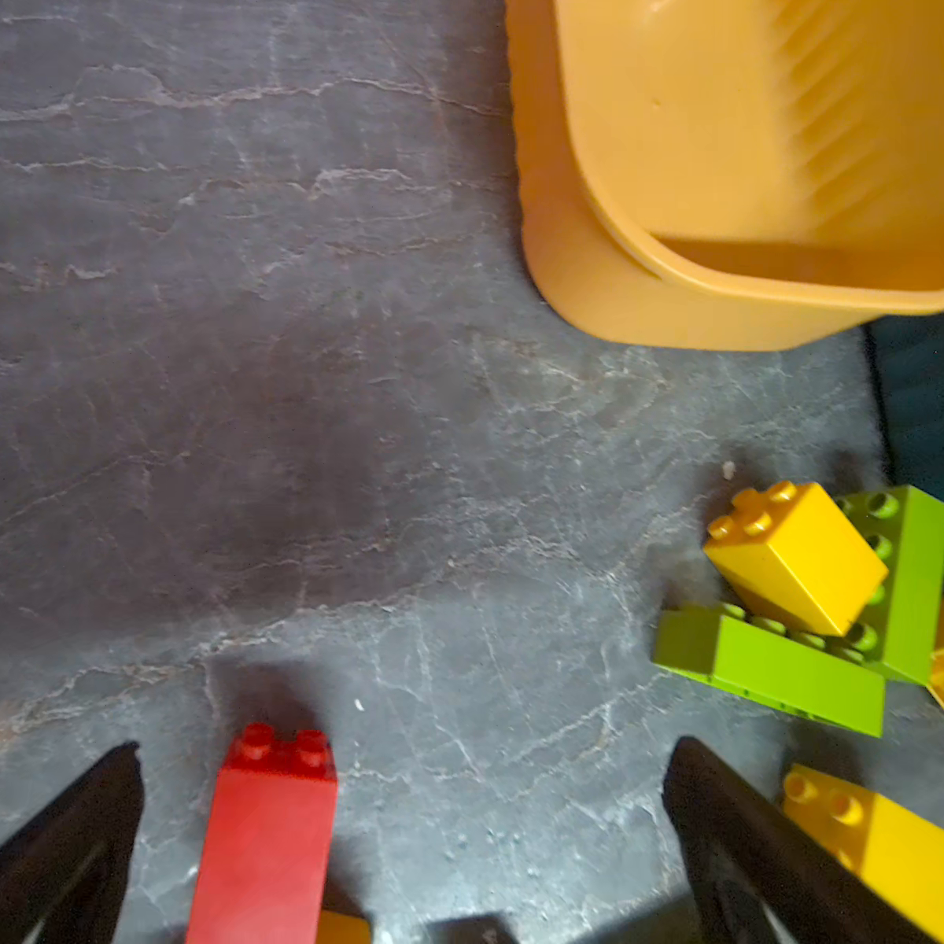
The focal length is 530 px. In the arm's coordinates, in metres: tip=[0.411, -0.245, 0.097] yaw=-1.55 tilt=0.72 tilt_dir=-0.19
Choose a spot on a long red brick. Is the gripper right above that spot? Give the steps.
Long red brick: at (271, 824)
Spot straight below the gripper: (353, 695)
Offset right in the picture: about -0.023 m
Offset up in the picture: about -0.024 m
Picture right, in the arm's axes = (cos(yaw), sin(yaw)) = (cos(-1.55), sin(-1.55)) = (0.021, -1.000)
Picture up, in the arm's axes = (-sin(yaw), cos(yaw)) = (1.000, 0.021)
Move = offset right * picture right + offset up * picture up = -0.023 * (0.021, -1.000) + (-0.024) * (1.000, 0.021) = (-0.024, 0.022) m
New position = tip + move = (0.411, -0.245) + (-0.024, 0.022) = (0.387, -0.223) m
Length of the move = sqrt((-0.024)^2 + 0.022^2) = 0.033 m
Lined up (within 0.02 m)? 0.033 >= 0.02, so no
